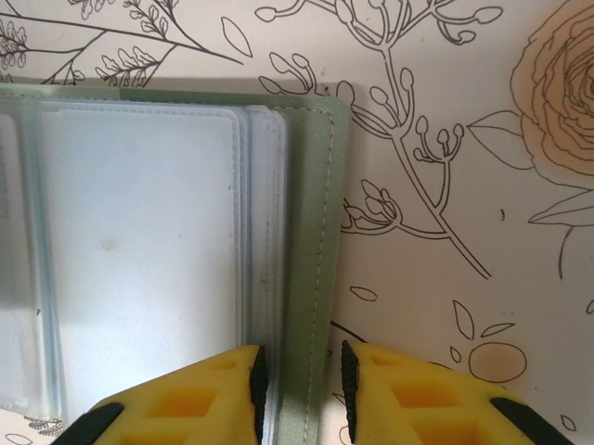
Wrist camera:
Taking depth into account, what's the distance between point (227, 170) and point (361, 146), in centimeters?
about 3.1 cm
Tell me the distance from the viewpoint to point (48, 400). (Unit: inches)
about 4.4 in
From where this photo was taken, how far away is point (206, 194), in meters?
about 0.084 m
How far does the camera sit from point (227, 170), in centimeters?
about 8.2 cm
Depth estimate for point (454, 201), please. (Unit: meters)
about 0.082 m
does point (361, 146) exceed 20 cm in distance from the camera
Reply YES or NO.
NO
